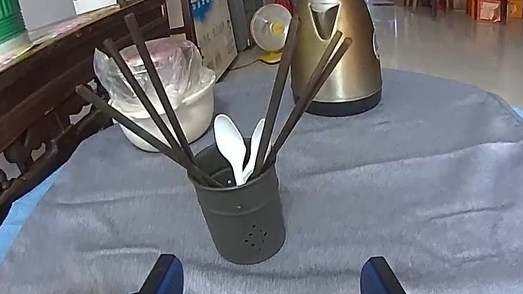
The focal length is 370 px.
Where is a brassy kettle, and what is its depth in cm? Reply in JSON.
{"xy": [328, 4], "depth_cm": 49.8}
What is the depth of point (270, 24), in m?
2.519
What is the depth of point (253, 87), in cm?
73.0
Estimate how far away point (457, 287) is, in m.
0.285
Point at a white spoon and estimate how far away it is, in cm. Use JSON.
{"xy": [230, 141], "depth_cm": 34.7}
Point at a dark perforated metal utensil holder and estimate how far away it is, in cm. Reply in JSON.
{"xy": [243, 216], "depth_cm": 31.7}
